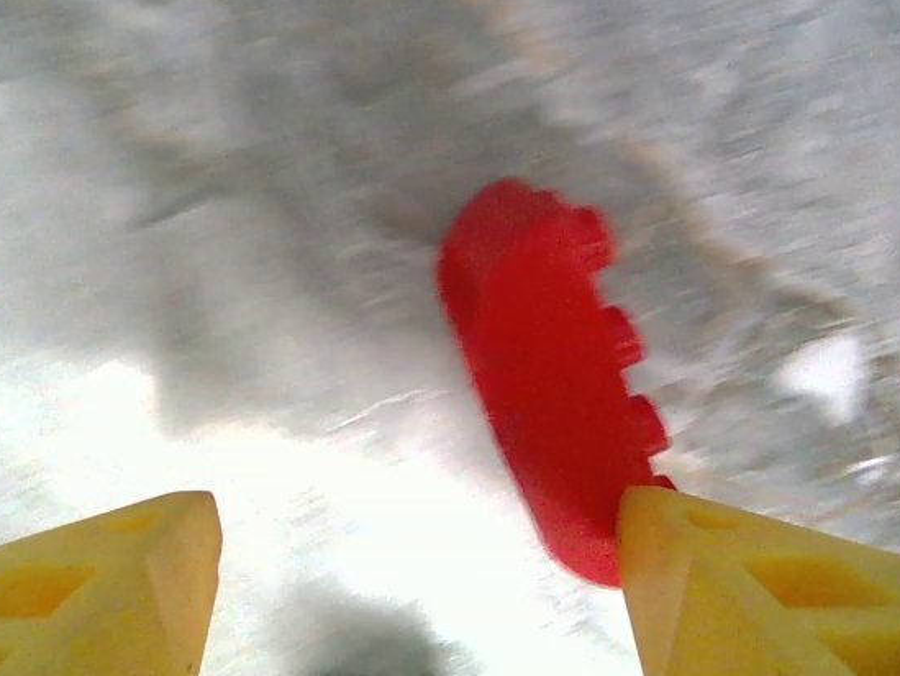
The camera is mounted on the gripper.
Input: Determine the axial distance between the fingertips and the small red plastic brick located at <546, 347>. Use inches. Return JSON.
Output: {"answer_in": 0.4}
Input: Is the small red plastic brick located at <546, 347> left or right of the gripper, and by how much, in inches? Return JSON. Positive means right.
Output: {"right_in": 0.7}
Input: From the hand camera, give the small red plastic brick located at <546, 347>'s vertical offset from the gripper centerline. Use inches. Return JSON. Count down as positive.
Output: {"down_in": -0.9}
